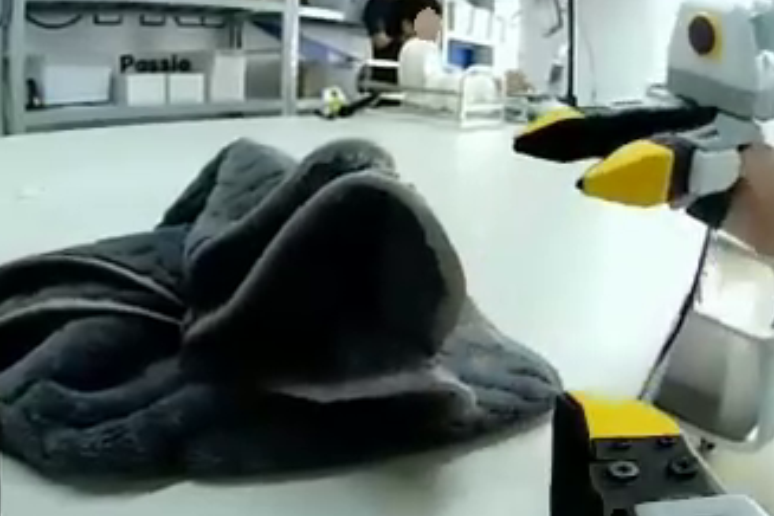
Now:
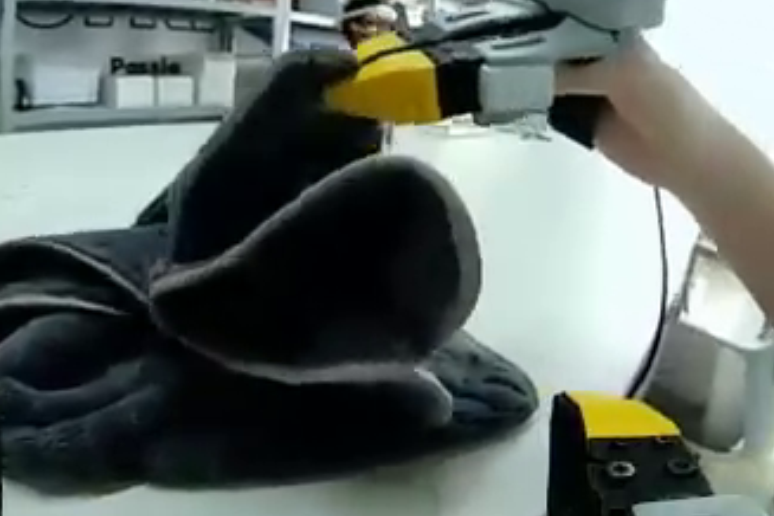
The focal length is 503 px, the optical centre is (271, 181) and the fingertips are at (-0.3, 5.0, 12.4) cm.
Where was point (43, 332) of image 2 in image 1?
[82, 335]
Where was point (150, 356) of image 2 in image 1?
[187, 355]
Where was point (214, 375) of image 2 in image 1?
[250, 370]
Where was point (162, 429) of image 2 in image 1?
[204, 426]
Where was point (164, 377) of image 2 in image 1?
[203, 376]
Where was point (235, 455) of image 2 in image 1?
[275, 449]
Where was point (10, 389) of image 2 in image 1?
[53, 392]
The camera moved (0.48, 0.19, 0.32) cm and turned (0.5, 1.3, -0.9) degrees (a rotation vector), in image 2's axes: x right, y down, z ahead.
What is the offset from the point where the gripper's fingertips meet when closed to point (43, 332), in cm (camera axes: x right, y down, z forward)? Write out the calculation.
Same point in image 1: (82, 335)
Lens distortion: too large to triangulate
Depth by eye ≈ 18.6 cm
Right of the camera ≈ -9.4 cm
Down from the camera ≈ 6.2 cm
Offset = (right, down, depth) - fingertips = (-9.4, 6.2, 18.6) - (-0.3, 5.0, 12.4) = (-9.1, 1.2, 6.2) cm
Between the fingers? no
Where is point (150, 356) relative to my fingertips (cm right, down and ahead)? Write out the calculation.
Same point in image 1: (187, 355)
Lens distortion: too large to triangulate
Depth by eye ≈ 19.3 cm
Right of the camera ≈ -5.0 cm
Down from the camera ≈ 7.1 cm
Offset = (right, down, depth) - fingertips = (-5.0, 7.1, 19.3) - (-0.3, 5.0, 12.4) = (-4.7, 2.1, 6.9) cm
Between the fingers? no
